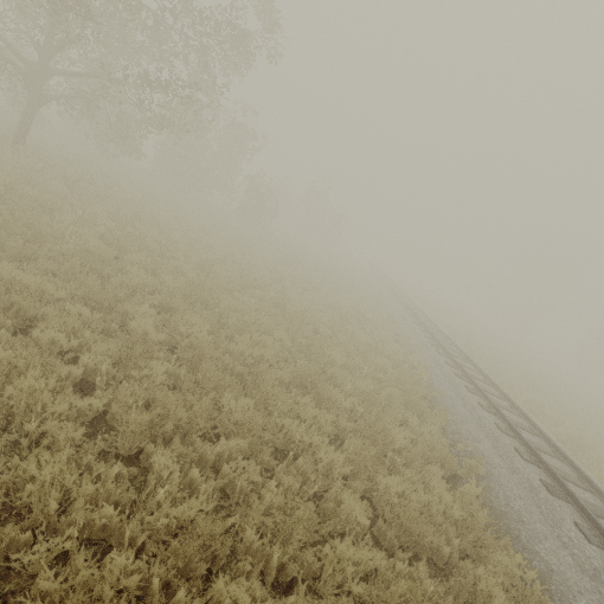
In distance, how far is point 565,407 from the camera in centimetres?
1995

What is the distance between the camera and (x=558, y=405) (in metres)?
19.3

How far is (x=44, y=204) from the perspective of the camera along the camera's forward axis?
10.7 metres

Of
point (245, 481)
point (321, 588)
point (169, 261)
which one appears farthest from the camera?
point (169, 261)

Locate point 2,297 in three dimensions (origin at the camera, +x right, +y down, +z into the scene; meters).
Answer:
(-4.30, -0.04, 5.64)

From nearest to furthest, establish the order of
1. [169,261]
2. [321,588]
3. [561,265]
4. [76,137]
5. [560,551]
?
[321,588]
[560,551]
[169,261]
[76,137]
[561,265]

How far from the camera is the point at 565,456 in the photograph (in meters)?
9.89

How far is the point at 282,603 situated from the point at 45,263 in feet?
24.4

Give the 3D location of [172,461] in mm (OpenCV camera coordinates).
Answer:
(-1483, 1843, 4315)

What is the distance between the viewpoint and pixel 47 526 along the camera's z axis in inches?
131

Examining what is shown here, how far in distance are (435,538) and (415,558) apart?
0.51 metres

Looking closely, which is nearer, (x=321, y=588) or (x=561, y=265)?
(x=321, y=588)

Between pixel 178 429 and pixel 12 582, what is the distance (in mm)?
2291

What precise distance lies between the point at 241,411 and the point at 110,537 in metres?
2.43

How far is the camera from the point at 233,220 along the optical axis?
25.6 metres

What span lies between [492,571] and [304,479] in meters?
2.87

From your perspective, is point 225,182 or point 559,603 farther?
point 225,182

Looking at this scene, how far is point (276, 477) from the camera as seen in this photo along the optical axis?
16.6 ft

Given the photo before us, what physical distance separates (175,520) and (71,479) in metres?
0.99

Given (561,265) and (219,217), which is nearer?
(219,217)

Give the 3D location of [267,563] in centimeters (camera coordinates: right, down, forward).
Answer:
(-37, 280, 391)

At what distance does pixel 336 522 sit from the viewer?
188 inches

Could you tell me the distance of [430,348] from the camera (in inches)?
640
